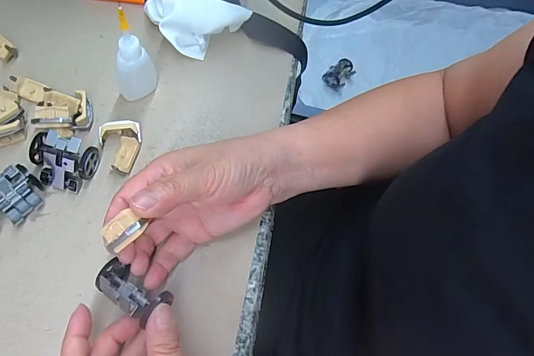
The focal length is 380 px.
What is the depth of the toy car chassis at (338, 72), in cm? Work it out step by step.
Opposite edges: (351, 60), (327, 87)
True span ≈ 6.2 cm
Apparent span = √((351 - 327)² + (87 - 60)²) = 36 px
Depth = focal length · true span / apparent span = 380 · 6.2 / 36 = 65.4 cm
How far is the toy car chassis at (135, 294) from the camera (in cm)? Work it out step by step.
Opposite edges: (109, 261), (170, 305)
True span ≈ 5.0 cm
Apparent span = √((170 - 109)² + (305 - 261)²) = 75 px
Depth = focal length · true span / apparent span = 380 · 5.0 / 75 = 25.3 cm
